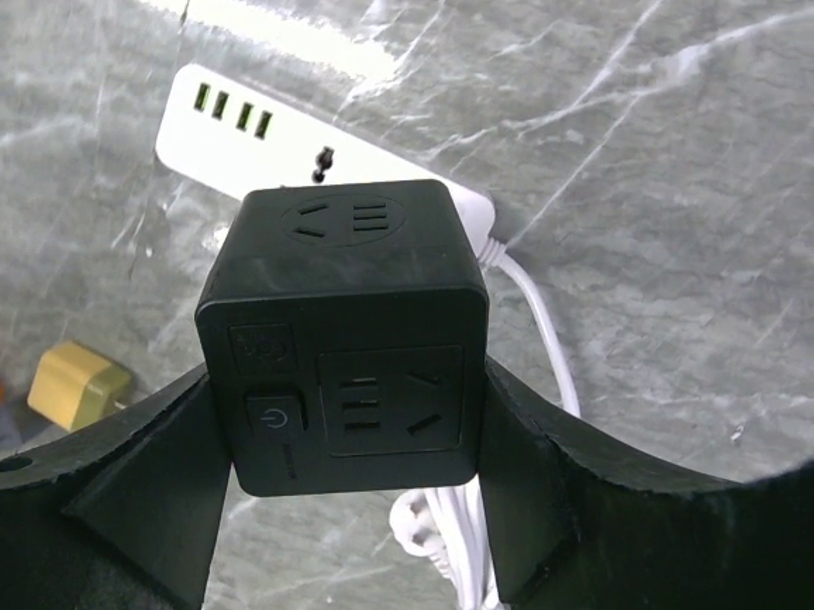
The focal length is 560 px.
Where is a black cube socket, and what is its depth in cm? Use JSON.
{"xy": [342, 316], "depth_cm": 11.0}
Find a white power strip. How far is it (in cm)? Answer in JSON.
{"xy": [230, 137], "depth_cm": 25.4}
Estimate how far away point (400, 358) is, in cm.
11.5
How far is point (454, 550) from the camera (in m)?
0.278
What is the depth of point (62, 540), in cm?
6.5
